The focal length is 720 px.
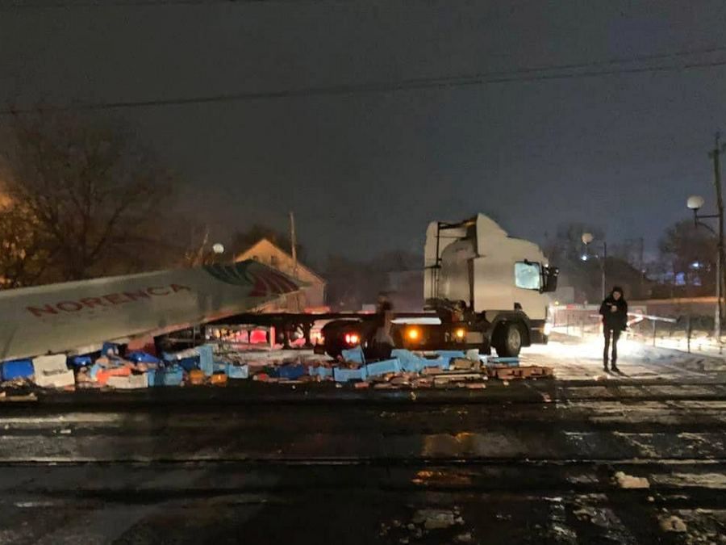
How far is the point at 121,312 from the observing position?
1624cm

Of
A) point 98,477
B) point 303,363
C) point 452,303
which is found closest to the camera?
point 98,477

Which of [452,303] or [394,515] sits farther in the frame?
[452,303]

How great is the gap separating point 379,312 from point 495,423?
6.76 meters

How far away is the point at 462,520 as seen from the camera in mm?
6034

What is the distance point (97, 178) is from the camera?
30806 mm

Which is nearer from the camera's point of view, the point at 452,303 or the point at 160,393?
the point at 160,393

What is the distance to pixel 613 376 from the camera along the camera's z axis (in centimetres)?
1550

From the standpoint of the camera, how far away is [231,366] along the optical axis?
15.9m

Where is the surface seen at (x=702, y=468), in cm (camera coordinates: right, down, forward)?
(358, 207, 776)

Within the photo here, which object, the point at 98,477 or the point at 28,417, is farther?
the point at 28,417

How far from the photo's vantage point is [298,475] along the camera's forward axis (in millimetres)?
7476

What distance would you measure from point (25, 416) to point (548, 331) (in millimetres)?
15572

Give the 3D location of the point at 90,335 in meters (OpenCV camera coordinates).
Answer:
(-5.87, 1.36, 15.44)

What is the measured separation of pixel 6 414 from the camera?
1151cm

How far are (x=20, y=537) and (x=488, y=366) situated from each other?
11.6 m

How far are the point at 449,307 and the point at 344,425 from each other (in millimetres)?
9598

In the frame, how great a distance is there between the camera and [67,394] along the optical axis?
13.6 meters

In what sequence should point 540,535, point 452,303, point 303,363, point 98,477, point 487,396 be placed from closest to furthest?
point 540,535 → point 98,477 → point 487,396 → point 303,363 → point 452,303

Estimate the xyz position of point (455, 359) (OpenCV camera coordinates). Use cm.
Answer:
(207, 196, 1630)

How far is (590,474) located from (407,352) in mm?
8665

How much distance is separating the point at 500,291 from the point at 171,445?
1223 cm

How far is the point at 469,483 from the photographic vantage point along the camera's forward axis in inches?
283
